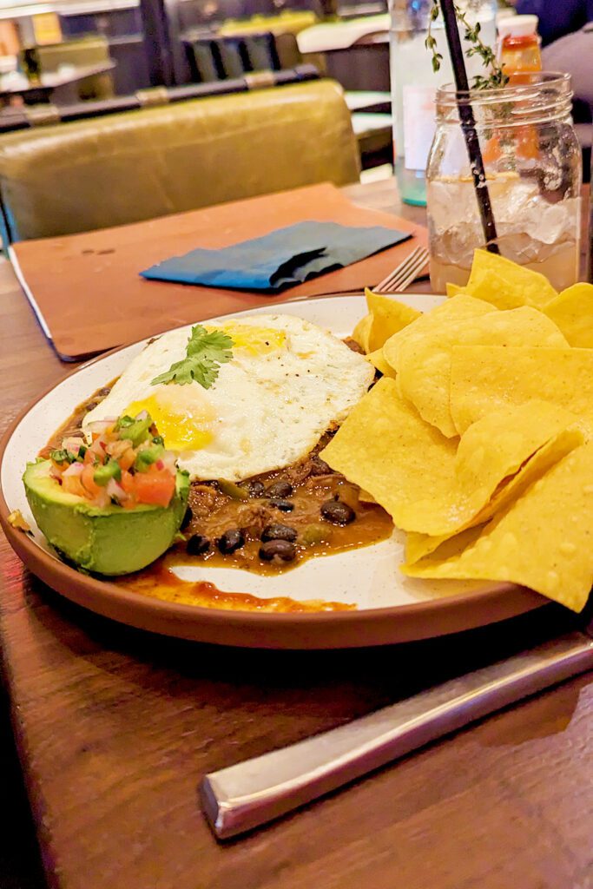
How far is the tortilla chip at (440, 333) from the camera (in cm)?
43.6
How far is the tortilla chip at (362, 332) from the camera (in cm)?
52.0
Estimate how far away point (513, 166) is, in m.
0.528
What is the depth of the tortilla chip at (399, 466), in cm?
38.7
